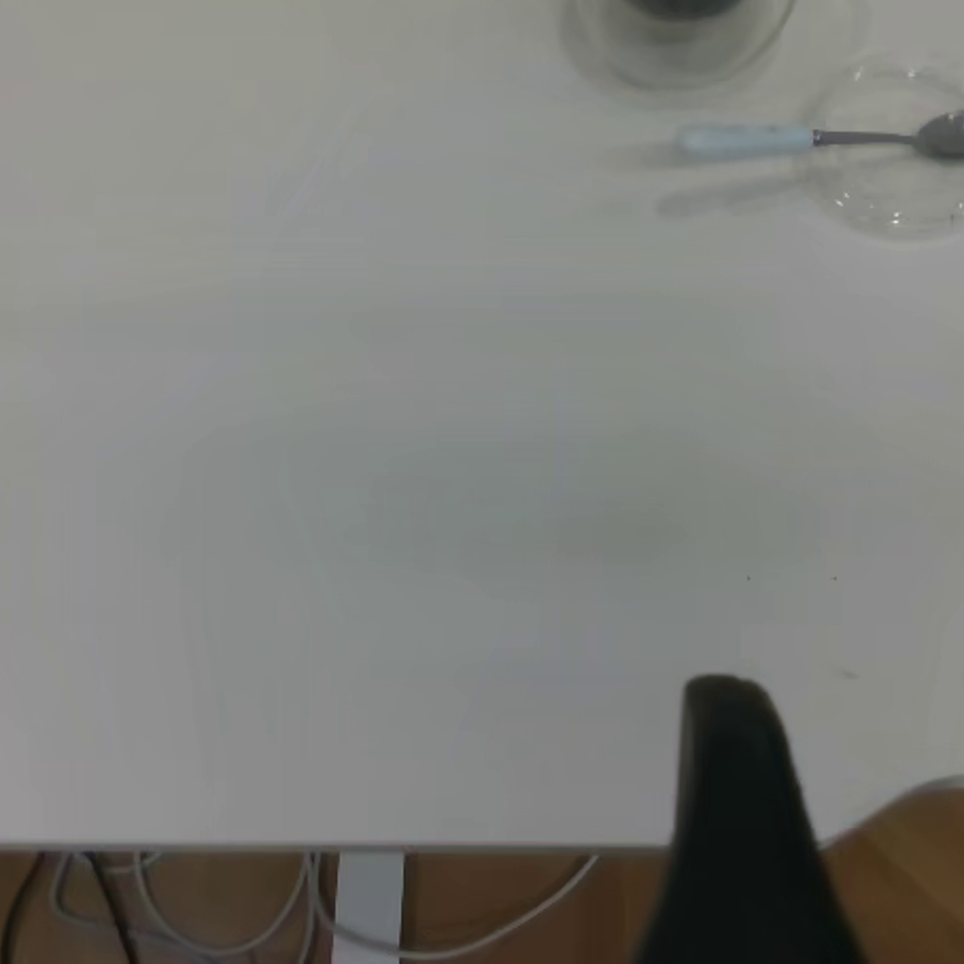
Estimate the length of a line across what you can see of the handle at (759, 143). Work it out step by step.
True span ≈ 5.8 cm
Endpoints: (678, 143), (814, 143)
Span in the image = 814 - 678 = 136 px
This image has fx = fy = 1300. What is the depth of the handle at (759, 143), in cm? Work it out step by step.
Distance from the camera = focal length * true span / span in the image = 1300 * 5.8 / 136 = 55.4 cm
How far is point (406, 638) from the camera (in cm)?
47.8
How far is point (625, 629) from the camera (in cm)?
47.5
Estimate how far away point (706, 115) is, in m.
0.577
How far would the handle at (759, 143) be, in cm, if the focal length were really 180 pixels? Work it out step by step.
Distance from the camera = focal length * true span / span in the image = 180 * 5.8 / 136 = 7.7 cm
